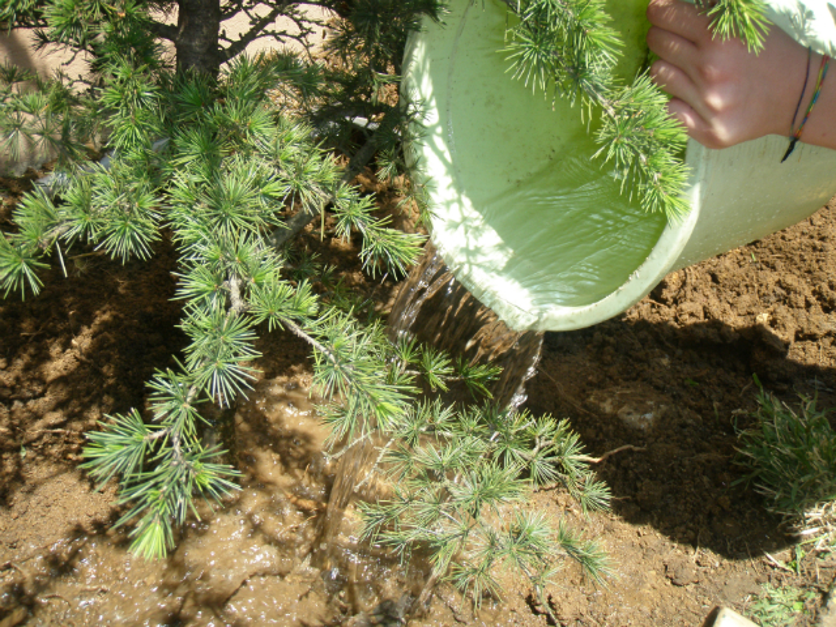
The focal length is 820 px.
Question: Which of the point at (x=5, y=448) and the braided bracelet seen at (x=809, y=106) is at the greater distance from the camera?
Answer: point at (x=5, y=448)

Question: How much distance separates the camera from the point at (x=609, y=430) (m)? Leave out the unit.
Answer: 0.632

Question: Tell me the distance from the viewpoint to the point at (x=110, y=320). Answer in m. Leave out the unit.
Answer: 0.615

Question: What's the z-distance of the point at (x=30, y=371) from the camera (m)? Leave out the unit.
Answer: 0.590

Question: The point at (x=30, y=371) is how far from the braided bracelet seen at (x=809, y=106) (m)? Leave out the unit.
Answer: 0.529

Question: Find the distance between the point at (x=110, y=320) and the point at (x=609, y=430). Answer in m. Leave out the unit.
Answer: 0.386

